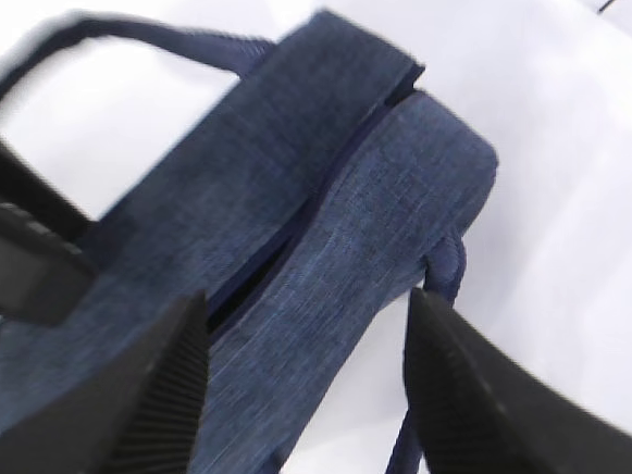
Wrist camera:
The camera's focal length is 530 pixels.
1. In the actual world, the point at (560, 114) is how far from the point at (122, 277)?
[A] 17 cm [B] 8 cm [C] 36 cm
C
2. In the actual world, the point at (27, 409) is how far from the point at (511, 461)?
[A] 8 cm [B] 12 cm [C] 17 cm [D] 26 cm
C
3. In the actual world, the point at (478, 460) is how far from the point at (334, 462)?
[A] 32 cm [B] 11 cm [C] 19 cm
A
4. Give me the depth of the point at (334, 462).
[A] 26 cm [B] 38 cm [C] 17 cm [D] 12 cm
B
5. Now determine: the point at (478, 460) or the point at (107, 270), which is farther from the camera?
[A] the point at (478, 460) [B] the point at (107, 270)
B
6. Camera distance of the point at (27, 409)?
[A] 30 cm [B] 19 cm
B
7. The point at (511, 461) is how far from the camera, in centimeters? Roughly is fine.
7 cm
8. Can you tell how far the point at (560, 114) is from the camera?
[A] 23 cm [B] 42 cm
B
